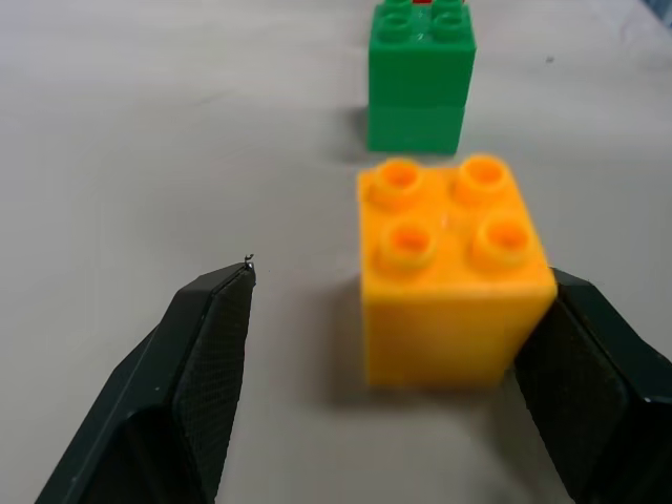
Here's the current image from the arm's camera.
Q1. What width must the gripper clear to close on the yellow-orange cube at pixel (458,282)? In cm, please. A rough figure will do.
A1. Roughly 3 cm.

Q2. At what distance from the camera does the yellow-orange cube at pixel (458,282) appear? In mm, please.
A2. Roughly 68 mm.

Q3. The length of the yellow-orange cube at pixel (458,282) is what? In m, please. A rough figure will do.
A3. Roughly 0.05 m.

